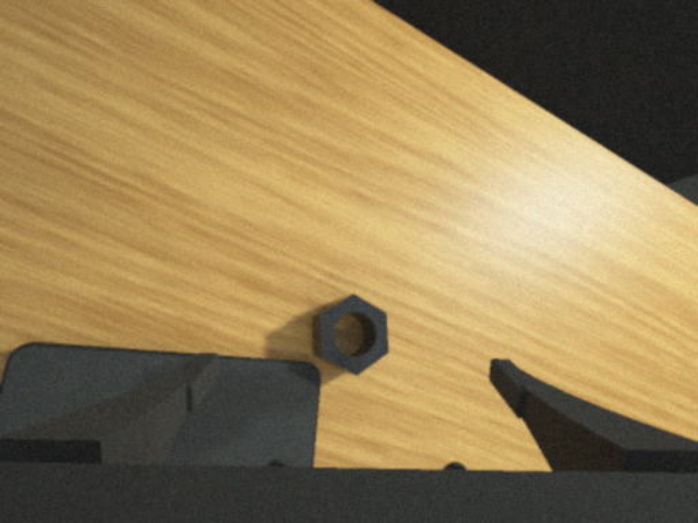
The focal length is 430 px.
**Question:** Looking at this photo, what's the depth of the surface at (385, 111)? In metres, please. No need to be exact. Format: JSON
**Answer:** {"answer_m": 0.29}

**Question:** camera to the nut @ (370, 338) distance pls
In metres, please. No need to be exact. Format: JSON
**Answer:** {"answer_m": 0.25}

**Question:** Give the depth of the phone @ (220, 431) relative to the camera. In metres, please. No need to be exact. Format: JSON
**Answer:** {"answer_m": 0.21}

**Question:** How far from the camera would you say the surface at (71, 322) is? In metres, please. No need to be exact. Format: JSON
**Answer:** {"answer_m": 0.21}

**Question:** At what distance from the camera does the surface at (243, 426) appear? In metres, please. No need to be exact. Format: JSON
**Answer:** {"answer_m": 0.22}

